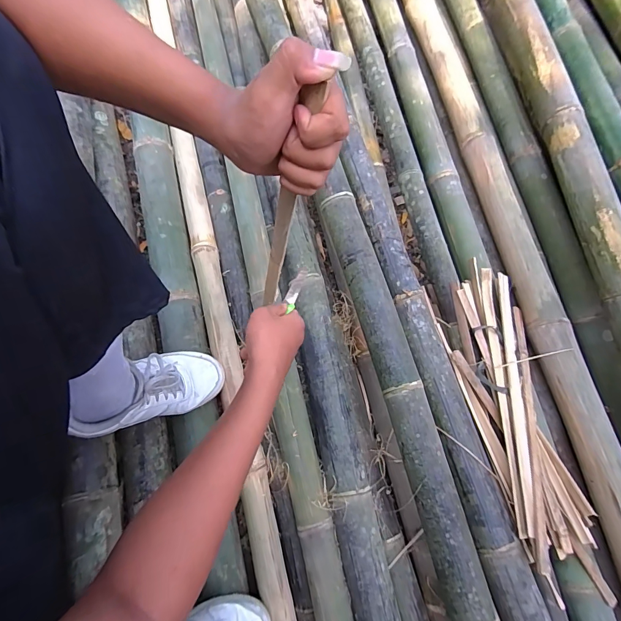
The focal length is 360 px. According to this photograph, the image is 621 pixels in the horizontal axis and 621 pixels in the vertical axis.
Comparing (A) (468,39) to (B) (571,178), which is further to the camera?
(A) (468,39)

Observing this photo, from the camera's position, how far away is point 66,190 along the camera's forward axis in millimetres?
277

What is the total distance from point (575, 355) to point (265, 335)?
69.6 centimetres

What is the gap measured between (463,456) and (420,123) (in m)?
0.860

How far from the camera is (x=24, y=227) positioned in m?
0.263

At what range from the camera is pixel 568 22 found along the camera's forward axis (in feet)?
3.353

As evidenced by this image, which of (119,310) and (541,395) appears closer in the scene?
(119,310)

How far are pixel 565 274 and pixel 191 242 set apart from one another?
2.920ft

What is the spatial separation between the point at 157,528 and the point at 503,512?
23.12 inches

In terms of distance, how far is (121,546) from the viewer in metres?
0.324

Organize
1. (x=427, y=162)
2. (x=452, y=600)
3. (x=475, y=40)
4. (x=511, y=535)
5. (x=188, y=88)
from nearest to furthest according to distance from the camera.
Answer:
(x=188, y=88)
(x=452, y=600)
(x=511, y=535)
(x=427, y=162)
(x=475, y=40)

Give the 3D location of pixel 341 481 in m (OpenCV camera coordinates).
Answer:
(0.051, 0.284, 0.595)

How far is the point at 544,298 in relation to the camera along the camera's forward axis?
0.796 m

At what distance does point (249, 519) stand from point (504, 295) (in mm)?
691

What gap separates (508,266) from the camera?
0.864 m

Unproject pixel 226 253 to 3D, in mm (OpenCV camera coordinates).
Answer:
(-184, -123, 787)

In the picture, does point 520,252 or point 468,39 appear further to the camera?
point 468,39

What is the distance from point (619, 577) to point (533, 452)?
278 millimetres

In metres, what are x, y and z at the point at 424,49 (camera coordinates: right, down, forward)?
(0.350, -0.801, 1.109)

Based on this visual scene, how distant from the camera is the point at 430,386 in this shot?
27.42 inches

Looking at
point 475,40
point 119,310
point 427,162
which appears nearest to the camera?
point 119,310

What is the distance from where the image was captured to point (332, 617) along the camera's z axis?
54.2 centimetres

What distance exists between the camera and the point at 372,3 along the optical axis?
1202 millimetres
